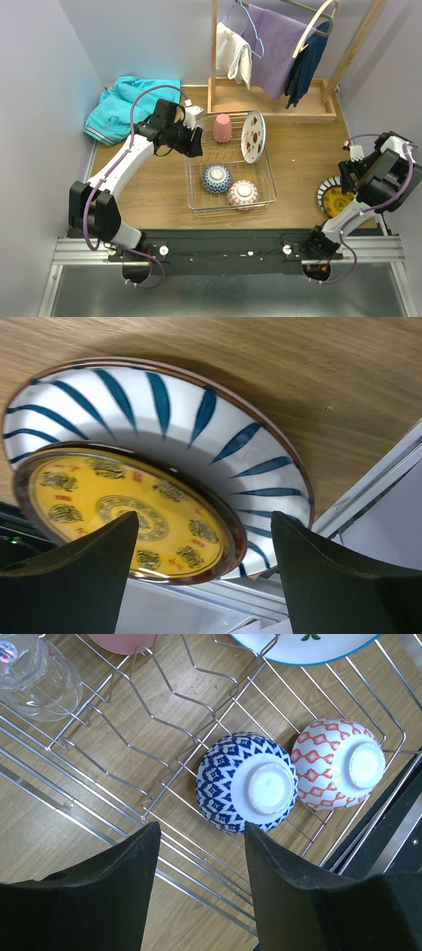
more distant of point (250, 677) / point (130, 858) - point (250, 677)
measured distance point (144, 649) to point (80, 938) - 257 mm
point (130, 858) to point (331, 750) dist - 247 mm
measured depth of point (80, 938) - 65 mm
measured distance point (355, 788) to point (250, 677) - 177 mm
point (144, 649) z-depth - 248 mm
